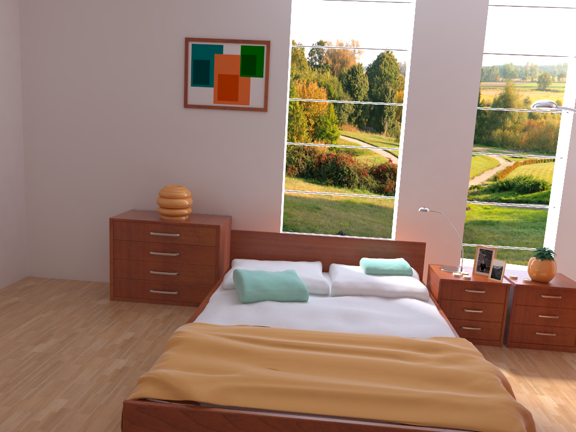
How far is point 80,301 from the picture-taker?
3.64 m

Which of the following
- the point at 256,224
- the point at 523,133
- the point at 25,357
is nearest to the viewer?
the point at 25,357

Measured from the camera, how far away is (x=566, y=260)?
3783mm

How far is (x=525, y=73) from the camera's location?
17.5ft

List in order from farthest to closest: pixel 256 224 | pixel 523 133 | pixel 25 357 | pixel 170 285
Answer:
pixel 523 133
pixel 256 224
pixel 170 285
pixel 25 357

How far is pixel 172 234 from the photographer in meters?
3.55

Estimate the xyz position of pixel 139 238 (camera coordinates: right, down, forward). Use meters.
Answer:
(-1.07, 0.16, 3.60)

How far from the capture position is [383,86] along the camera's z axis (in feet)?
18.7

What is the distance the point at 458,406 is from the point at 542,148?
4.35m

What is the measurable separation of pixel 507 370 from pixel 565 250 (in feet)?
4.52

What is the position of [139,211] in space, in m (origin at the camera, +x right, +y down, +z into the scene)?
(-1.17, -0.04, 3.94)

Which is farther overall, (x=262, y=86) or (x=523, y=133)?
(x=523, y=133)

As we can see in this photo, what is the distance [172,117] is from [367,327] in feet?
7.40

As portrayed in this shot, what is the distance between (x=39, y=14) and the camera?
381 centimetres

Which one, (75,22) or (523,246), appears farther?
(523,246)

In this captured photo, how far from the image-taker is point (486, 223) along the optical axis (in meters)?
5.66

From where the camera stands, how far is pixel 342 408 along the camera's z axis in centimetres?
181

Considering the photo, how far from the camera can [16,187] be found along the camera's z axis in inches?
154

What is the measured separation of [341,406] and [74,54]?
132 inches

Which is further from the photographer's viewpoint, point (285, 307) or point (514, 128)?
point (514, 128)

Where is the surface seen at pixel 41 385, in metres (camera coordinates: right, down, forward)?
(-1.22, 0.83, 2.46)

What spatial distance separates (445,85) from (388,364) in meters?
2.33

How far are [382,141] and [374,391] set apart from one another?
14.0ft
